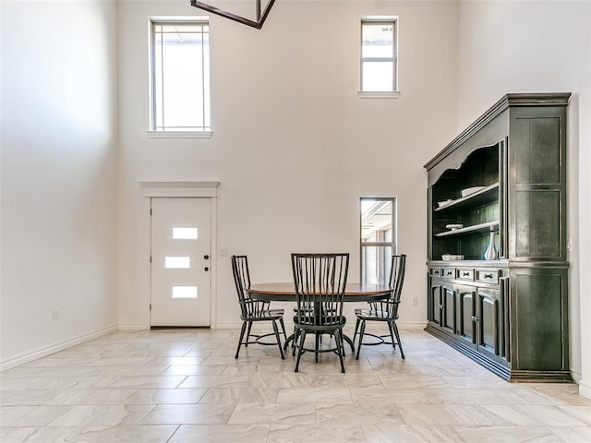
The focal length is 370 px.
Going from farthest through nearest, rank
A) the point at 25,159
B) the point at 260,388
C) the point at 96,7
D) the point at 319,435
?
the point at 96,7 → the point at 25,159 → the point at 260,388 → the point at 319,435

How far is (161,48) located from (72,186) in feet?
8.44

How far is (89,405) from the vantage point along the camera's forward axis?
2.57 m

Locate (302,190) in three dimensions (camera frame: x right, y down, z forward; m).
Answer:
(0.10, -0.44, 5.35)

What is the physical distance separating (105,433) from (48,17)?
422 cm

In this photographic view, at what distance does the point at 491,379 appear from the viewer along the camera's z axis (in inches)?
122

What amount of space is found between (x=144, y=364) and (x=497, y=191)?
3.89m

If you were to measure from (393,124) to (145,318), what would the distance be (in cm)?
450

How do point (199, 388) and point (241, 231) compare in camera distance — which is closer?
point (199, 388)

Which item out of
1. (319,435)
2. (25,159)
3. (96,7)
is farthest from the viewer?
(96,7)

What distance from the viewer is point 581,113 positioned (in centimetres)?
282

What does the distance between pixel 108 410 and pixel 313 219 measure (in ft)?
11.3

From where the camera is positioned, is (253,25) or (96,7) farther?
(96,7)

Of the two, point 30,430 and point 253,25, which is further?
point 253,25

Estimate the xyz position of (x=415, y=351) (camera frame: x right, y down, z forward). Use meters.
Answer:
(1.28, 1.39, 4.02)

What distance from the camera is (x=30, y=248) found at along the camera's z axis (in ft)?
12.2

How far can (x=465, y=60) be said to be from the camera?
5.18 metres

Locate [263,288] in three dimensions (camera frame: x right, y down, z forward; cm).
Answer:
(-32, 68, 382)

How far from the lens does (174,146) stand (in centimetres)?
541

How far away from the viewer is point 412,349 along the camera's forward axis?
409cm

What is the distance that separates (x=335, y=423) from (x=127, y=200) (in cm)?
437

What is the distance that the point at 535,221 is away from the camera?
10.2 ft

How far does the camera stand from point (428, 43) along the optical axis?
5.39 m
